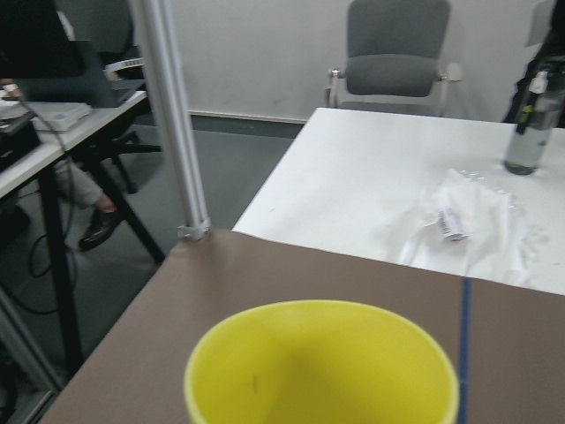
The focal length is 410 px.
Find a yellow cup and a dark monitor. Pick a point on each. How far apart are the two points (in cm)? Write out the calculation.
Yellow cup: at (301, 361), depth ~ 17.5 cm
Dark monitor: at (36, 48), depth ~ 112.2 cm
Gap across the image ~ 85.9 cm
Depth gap = 112.2 - 17.5 = 94.7 cm
Distance = sqrt(gap across the image**2 + depth gap**2) = sqrt(85.9**2 + 94.7**2) = 127.9 cm
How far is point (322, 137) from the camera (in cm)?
107.5
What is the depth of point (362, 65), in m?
1.908
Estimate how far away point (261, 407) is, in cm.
16.4
